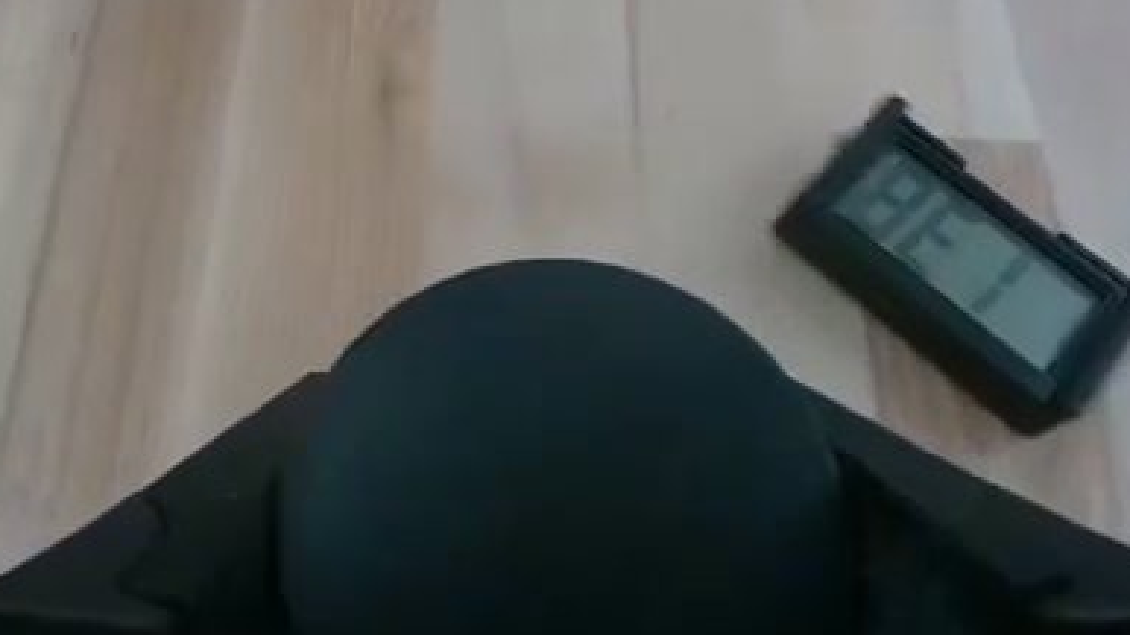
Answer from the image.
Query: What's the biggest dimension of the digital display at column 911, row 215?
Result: 4.8 cm
